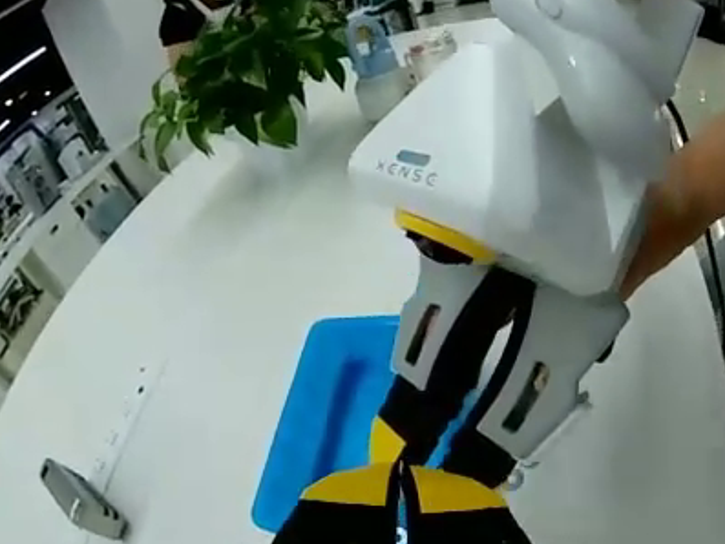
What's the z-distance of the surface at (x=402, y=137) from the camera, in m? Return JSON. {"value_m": 0.083}
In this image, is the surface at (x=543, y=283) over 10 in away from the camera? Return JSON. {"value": false}
